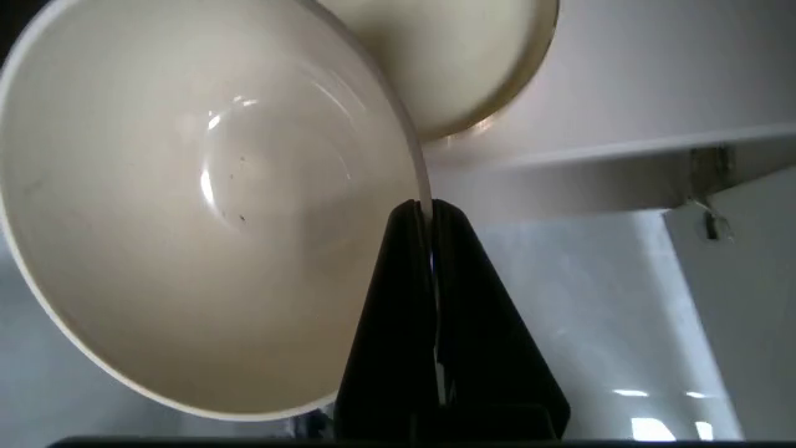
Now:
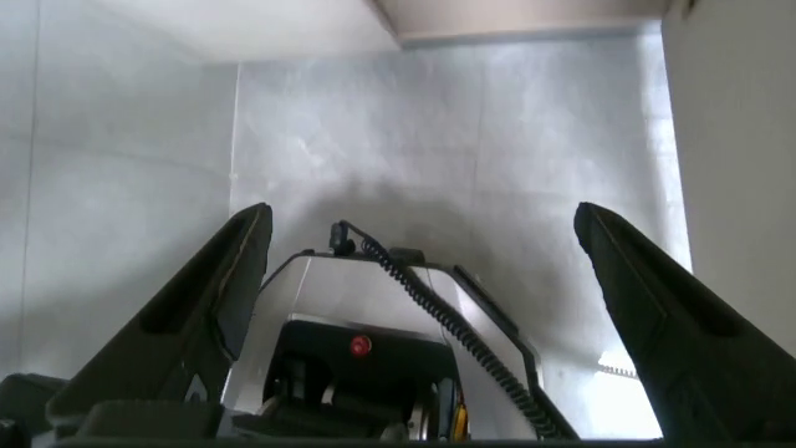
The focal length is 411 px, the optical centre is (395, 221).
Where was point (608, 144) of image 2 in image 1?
[624, 331]
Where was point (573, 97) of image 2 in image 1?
[571, 275]
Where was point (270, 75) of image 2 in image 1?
hidden
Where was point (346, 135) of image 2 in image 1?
hidden
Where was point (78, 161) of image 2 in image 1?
out of view
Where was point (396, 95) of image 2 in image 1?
hidden
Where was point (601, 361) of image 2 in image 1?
out of view
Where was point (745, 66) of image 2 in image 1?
out of view
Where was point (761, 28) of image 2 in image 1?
out of view
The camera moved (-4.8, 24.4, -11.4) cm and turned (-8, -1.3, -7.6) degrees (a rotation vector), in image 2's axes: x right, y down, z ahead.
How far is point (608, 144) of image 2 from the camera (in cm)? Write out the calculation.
Same point in image 1: (624, 331)
Lens distortion: small
With the camera's turn undone = (624, 331) rotated by (8, 1.3, 7.6) degrees = (616, 301)
Disparity in y = 301 - 144 = 157 px
Pixels from centre = 301 - 221 = 80 px
Depth = (focal length × move down - pixels from centre × move ahead) / disparity = (411 × 24.4 - 80 × (-11.4)) / 157 = (10028.4 - (-912)) / 157 = 10940.4 / 157 = 69.7 cm
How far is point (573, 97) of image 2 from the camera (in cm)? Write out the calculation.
Same point in image 1: (571, 275)
Lens distortion: small
With the camera's turn undone = (571, 275) rotated by (8, 1.3, 7.6) degrees = (575, 241)
Disparity in y = 241 - 97 = 144 px
Pixels from centre = 241 - 221 = 20 px
Depth = (focal length × move down - pixels from centre × move ahead) / disparity = (411 × 24.4 - 20 × (-11.4)) / 144 = (10028.4 - (-228)) / 144 = 10256.4 / 144 = 71.2 cm
